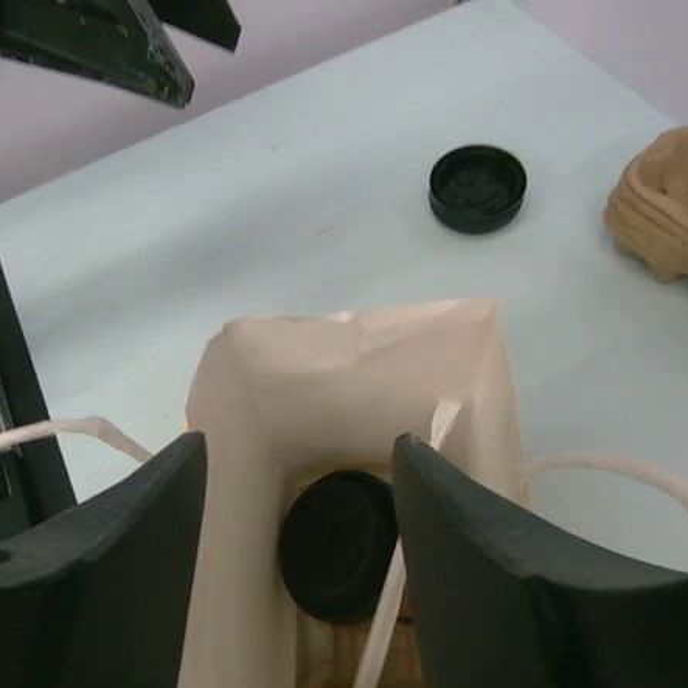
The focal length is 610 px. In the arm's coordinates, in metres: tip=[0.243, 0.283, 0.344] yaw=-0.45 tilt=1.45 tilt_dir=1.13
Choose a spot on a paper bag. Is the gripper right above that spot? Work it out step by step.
Paper bag: at (298, 399)
Where the gripper would land: (347, 617)
Error right in the picture: about -0.015 m
Error up in the picture: about 0.084 m
Picture right, in the arm's axes = (cos(yaw), sin(yaw)) = (cos(-0.45), sin(-0.45)) = (0.900, -0.435)
Picture up, in the arm's axes = (-sin(yaw), cos(yaw)) = (0.435, 0.900)
Move = error right * picture right + error up * picture up = -0.015 * (0.900, -0.435) + 0.084 * (0.435, 0.900) = (0.023, 0.082) m
Target = tip + move = (0.243, 0.283) + (0.023, 0.082) = (0.266, 0.365) m
Length of the move = sqrt(0.023^2 + 0.082^2) = 0.085 m
Lined up (within 0.02 m)? 0.085 >= 0.02, so no
